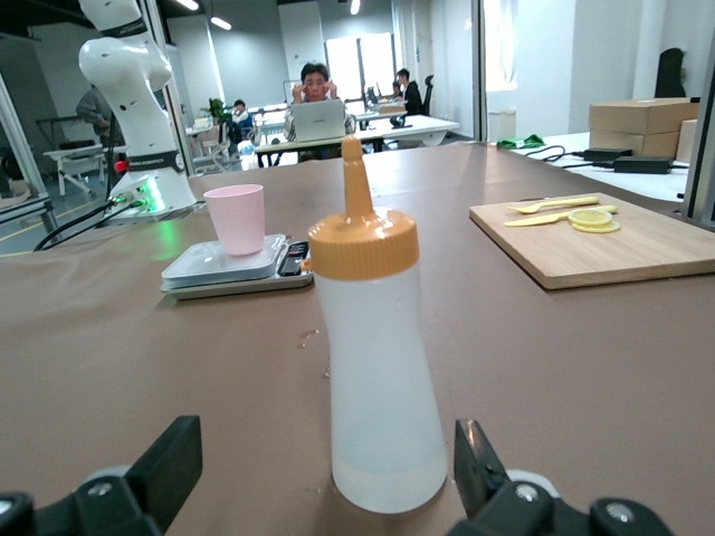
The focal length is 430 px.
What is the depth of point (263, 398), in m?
0.35
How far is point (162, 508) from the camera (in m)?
0.12
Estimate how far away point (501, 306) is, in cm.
45.0
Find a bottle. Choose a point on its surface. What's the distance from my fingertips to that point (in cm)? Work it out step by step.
Where the fingertips would meet: pixel (332, 427), depth ≈ 16.4 cm
Bottle: pixel (374, 370), depth ≈ 21.2 cm
Forward = object depth − fingertip depth = 21.2 − 16.4 = 4.8 cm
Right of the fingertips ≈ 1.8 cm
Down from the fingertips ≈ -1.1 cm
Distance = √(forward² + right² + down²) = √(4.8² + 1.8² + (-1.1)²) = 5.2 cm
